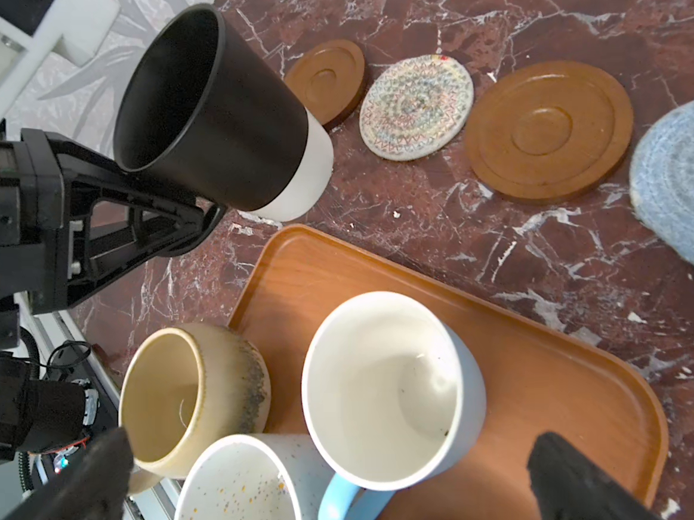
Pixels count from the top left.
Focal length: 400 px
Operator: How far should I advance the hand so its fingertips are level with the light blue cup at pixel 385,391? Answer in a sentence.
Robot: Along where the gripper points, the separation between its tips and the light blue cup at pixel 385,391 is 13.1 cm.
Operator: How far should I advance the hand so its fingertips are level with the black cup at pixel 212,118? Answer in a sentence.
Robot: Along where the gripper points, the separation between its tips and the black cup at pixel 212,118 is 12.1 cm.
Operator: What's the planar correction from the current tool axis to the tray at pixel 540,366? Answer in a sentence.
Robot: Move the gripper 13.7 cm to the right and 10.1 cm down.
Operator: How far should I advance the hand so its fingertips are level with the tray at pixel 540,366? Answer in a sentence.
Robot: Along where the gripper points, the separation between its tips and the tray is 12.2 cm.
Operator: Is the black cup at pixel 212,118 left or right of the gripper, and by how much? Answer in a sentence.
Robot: The left/right displacement of the black cup at pixel 212,118 relative to the tool tip is 4.8 cm to the left.
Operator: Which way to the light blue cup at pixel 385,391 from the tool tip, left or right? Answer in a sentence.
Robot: Measured against the claw, the light blue cup at pixel 385,391 lies right.
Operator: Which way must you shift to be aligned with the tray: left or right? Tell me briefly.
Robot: Measured against the claw, the tray lies right.
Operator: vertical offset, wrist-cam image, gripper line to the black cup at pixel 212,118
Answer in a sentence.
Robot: The up/down move of the end effector in its own frame that lines it up with the black cup at pixel 212,118 is 4.3 cm up.
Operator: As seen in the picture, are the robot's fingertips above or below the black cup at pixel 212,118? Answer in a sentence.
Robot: The robot's fingertips appear below the black cup at pixel 212,118 in the picture.
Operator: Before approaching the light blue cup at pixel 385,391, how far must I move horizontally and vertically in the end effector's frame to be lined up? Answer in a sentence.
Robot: Move the gripper 4.4 cm to the right and 13.0 cm down.
